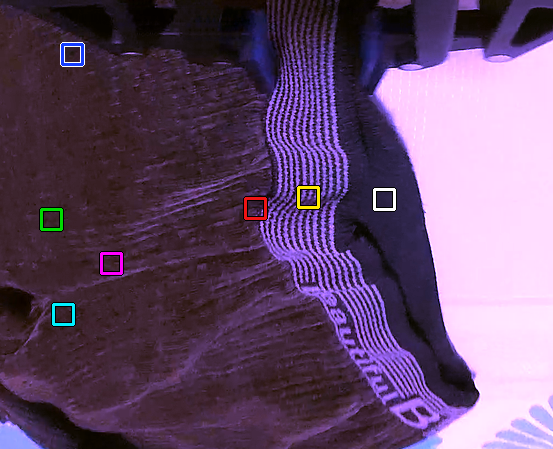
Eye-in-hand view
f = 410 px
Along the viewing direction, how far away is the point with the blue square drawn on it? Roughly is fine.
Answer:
7 inches
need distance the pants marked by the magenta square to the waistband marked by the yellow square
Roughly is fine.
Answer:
5 inches
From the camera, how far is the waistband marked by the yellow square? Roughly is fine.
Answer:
7 inches
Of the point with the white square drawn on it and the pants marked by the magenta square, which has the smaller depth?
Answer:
The point with the white square drawn on it
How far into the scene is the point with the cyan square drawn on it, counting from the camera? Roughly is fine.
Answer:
10 inches
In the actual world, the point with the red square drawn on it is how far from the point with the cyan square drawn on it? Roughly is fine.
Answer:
7 inches
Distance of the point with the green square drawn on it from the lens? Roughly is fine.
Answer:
9 inches
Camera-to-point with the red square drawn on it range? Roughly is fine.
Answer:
7 inches
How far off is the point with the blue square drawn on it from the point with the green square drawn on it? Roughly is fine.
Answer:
4 inches
